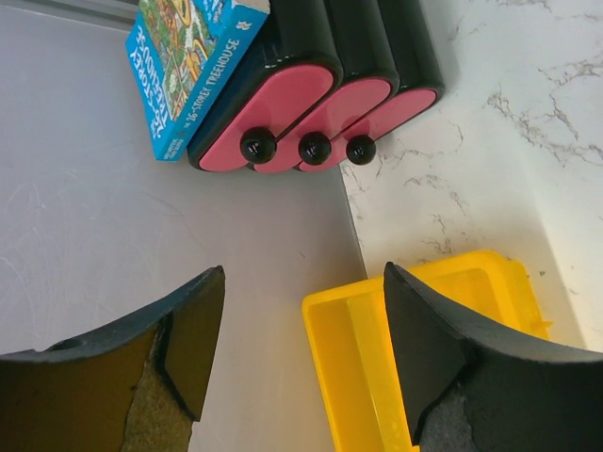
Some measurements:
[request] Answer this for the image: point (301, 88) closer to the camera than point (308, 418)?
[reply] Yes
[request] Answer this for the image: point (62, 282) closer to the camera than point (40, 438)?
[reply] No
[request] Answer this for the image: point (317, 213) closer to the camera than point (71, 120)?
[reply] No
[request] How far back from the lens is point (44, 69)? [inches]
[reply] Its depth is about 13.3 inches.
